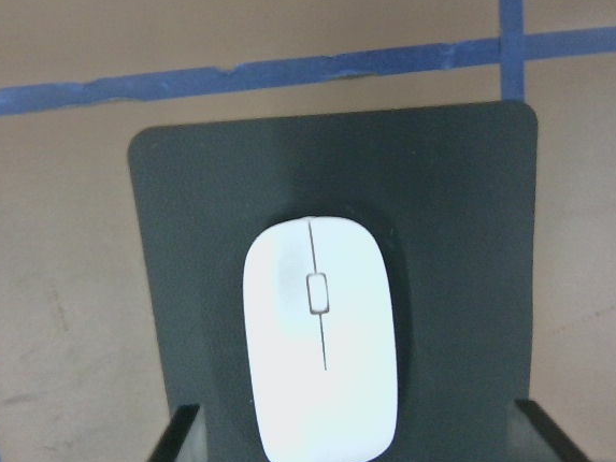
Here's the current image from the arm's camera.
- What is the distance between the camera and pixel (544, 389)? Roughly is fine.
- 23 centimetres or so.
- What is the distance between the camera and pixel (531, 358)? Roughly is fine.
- 23 centimetres or so.
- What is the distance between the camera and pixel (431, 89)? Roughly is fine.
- 19 centimetres or so.
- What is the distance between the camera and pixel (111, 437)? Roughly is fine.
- 22 centimetres or so.
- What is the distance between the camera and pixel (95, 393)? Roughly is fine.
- 21 centimetres or so.
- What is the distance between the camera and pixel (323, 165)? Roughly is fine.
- 20 centimetres or so.
